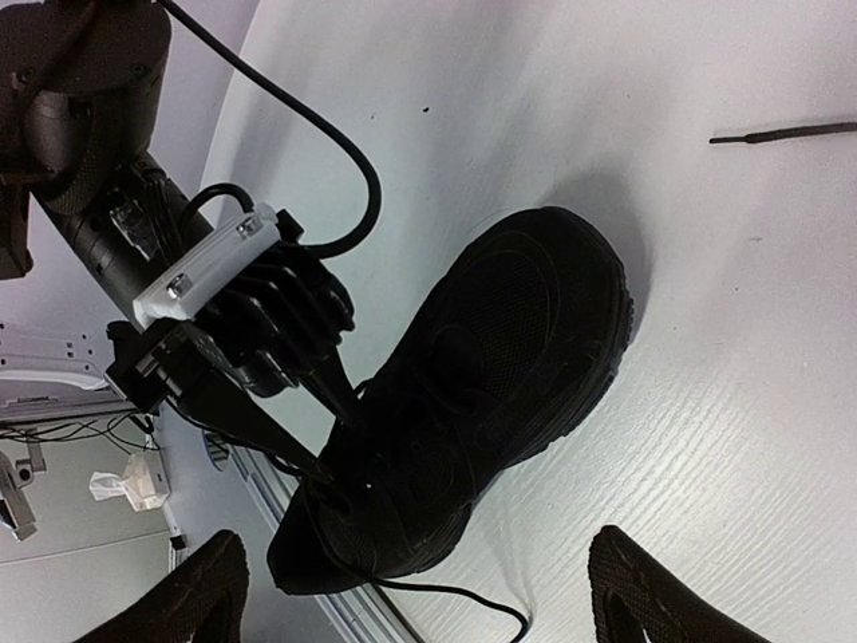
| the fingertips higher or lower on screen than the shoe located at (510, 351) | lower |
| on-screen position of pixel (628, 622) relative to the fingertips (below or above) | below |
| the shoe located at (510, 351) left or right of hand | right |
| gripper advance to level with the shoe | 3.9 inches |
